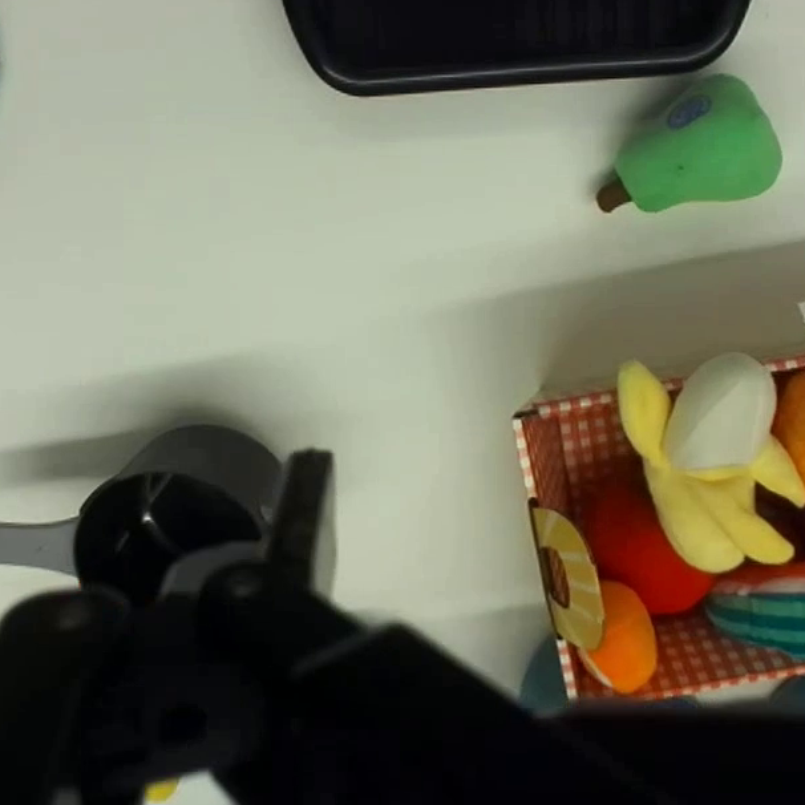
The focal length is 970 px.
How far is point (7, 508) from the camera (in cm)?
61.5
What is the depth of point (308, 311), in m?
0.587
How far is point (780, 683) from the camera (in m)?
0.642
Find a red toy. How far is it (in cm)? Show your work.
Location: (639, 561)
Opposite edges: (596, 496), (683, 611)
Size in the image = sqrt((683 - 596)^2 + (611 - 496)^2) = 144 px
Physical size ≈ 8.1 cm
Depth = focal length * physical size / size in the image = 970 * 8.1 / 144 = 54.6 cm
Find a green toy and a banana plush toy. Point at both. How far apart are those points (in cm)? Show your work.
Green toy: pixel (703, 156), depth ≈ 51.6 cm
Banana plush toy: pixel (710, 448), depth ≈ 47.5 cm
Gap in the image plane ≈ 15.1 cm
Depth gap = 51.6 - 47.5 = 4.1 cm
Distance = sqrt(gap in the image plane^2 + depth gap^2) = sqrt(15.1^2 + 4.1^2) = 15.6 cm
